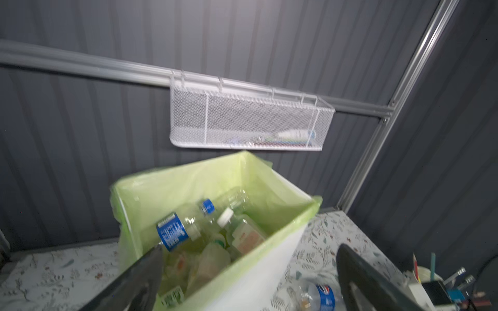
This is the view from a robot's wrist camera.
Prompt: Write the position of the blue-labelled bottle relative to the camera as x, y, z, in inches, using the axes x right, y down, z forward.
Response: [-5.8, 5.4, 13.3]

Prompt: With axes x right, y down, z forward, give the vector in inches that goes from the camera to the bag liner.
Response: [-5.0, 1.7, 14.4]

